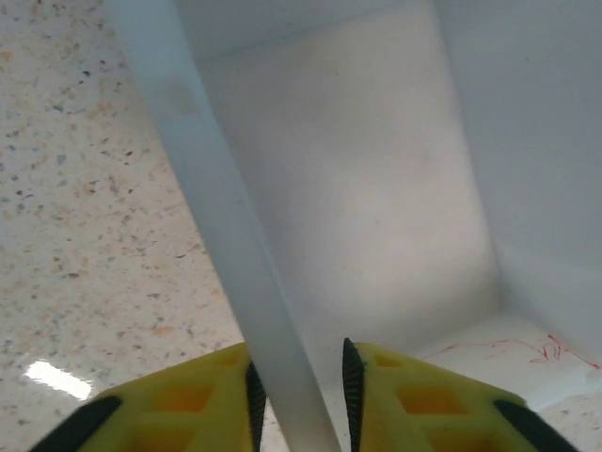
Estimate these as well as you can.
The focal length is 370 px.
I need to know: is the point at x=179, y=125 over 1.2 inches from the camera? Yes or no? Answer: yes
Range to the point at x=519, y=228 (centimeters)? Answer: 15.5 centimeters
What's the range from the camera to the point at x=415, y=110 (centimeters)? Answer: 15.3 centimeters
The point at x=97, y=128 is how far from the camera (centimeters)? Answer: 13.0 centimeters
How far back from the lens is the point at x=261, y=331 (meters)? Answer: 0.072 meters
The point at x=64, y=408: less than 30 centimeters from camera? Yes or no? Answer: yes
